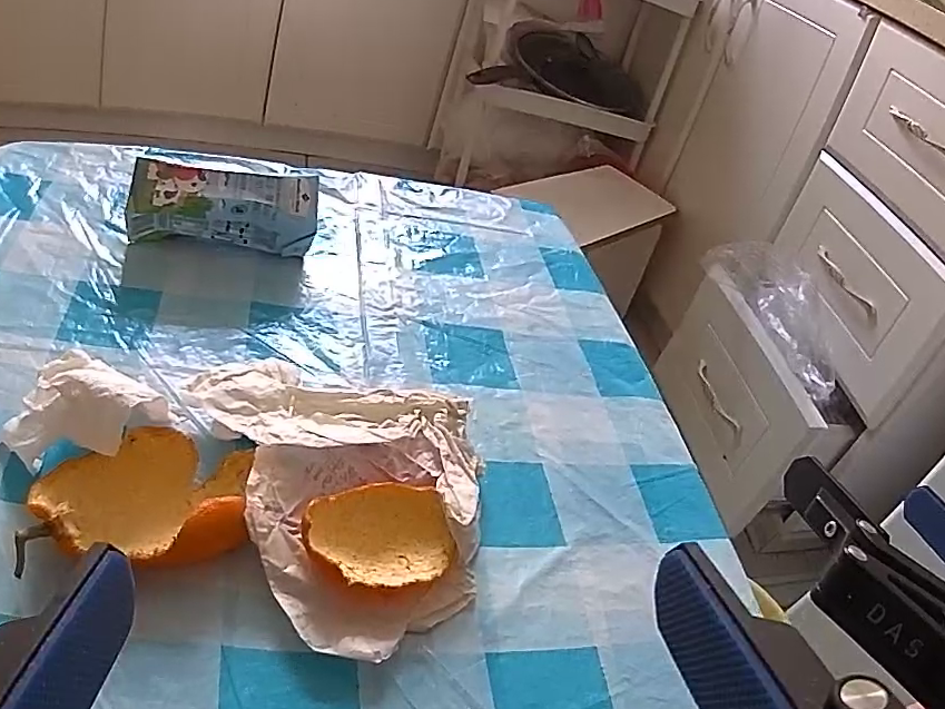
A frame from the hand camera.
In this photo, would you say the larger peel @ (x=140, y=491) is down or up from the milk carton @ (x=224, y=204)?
Down.
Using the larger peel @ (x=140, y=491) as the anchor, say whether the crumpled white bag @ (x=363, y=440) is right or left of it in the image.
Right.
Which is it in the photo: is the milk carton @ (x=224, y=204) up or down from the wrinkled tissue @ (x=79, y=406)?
Up.
